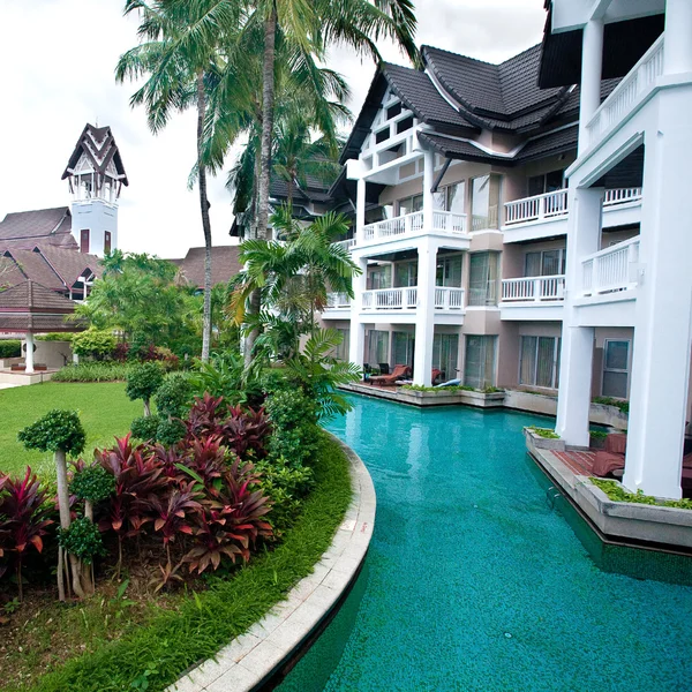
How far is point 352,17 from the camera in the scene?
12.0 meters

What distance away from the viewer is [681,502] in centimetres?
613

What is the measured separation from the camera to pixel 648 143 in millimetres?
6590

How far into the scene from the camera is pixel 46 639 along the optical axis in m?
3.48

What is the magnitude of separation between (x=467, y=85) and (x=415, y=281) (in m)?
7.68

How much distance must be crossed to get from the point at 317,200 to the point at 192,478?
21953mm

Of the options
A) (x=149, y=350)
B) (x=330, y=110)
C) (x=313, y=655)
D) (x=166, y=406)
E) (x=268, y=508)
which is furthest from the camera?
(x=149, y=350)

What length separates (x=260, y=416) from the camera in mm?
7523

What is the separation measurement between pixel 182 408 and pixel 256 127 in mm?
14535

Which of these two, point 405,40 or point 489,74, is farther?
point 489,74

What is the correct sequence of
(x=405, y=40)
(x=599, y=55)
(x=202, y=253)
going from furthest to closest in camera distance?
(x=202, y=253) → (x=405, y=40) → (x=599, y=55)

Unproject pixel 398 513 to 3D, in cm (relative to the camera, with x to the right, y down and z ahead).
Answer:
(77, 247, 707)

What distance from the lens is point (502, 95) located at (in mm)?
18344

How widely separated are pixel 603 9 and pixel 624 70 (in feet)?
9.96

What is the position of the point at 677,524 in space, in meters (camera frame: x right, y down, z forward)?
(4.05, 2.18, 5.86)

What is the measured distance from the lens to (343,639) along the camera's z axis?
423 centimetres

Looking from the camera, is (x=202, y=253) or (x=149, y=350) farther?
(x=202, y=253)

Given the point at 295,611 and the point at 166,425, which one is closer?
the point at 295,611

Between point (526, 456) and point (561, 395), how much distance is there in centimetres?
156

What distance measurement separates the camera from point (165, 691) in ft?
9.96

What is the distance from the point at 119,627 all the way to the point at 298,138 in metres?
21.8

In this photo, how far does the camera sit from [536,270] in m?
16.6

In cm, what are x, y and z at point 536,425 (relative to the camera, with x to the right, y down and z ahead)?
(543, 225, 1366)
